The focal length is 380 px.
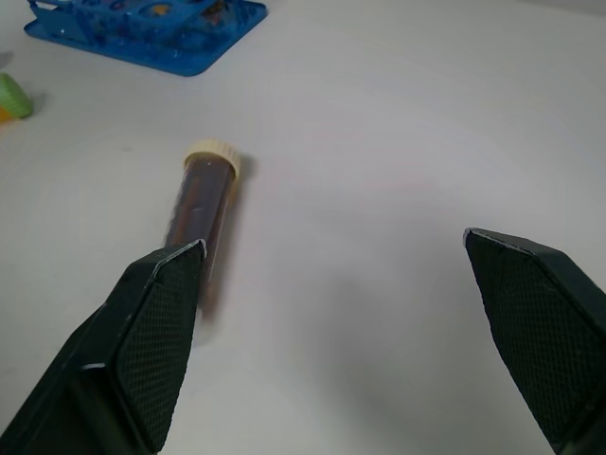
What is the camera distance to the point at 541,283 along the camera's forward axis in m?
0.070

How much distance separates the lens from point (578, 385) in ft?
0.200

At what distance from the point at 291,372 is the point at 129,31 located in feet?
1.154

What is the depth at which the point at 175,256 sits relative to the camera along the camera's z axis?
8.2cm

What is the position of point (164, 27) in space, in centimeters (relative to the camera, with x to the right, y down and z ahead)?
(-12.3, -18.4, 33.8)

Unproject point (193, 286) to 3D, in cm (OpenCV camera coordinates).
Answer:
(-2.6, 1.4, 9.2)

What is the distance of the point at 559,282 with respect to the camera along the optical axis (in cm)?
6.6

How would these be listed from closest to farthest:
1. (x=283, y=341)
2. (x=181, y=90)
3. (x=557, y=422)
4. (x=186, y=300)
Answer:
(x=557, y=422) → (x=186, y=300) → (x=283, y=341) → (x=181, y=90)

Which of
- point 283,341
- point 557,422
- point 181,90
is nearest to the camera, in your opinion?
point 557,422

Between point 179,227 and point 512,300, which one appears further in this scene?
point 179,227

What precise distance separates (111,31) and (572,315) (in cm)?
42.8

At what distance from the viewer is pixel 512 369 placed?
3.13 inches

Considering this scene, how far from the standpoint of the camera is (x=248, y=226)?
0.712ft

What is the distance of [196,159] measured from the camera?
0.709ft

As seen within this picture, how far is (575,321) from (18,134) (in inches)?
14.54

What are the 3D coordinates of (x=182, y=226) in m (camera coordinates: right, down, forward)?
(-0.057, -0.001, 0.185)

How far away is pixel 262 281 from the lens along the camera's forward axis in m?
0.193

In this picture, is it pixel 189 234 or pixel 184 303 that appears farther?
pixel 189 234

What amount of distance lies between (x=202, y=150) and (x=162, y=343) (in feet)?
0.532

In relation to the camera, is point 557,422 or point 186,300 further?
point 186,300

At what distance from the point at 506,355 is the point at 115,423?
0.079m

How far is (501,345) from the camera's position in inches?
3.32

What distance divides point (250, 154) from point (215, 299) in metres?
0.108
